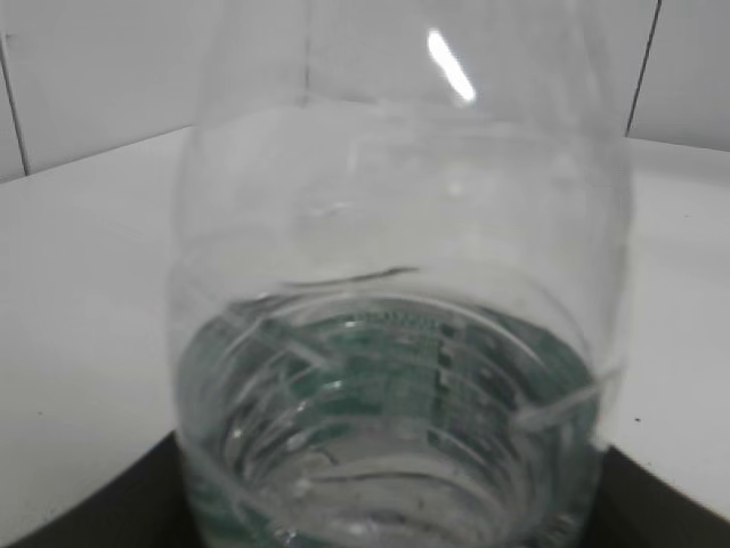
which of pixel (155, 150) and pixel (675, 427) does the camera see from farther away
pixel (155, 150)

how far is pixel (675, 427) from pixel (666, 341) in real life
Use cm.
6.1

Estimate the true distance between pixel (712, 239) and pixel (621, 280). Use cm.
10.3

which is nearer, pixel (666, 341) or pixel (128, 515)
pixel (128, 515)

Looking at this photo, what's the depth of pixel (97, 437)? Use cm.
19.2

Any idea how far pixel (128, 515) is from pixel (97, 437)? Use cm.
13.7

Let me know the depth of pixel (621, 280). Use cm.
31.9

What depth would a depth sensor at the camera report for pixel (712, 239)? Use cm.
37.3

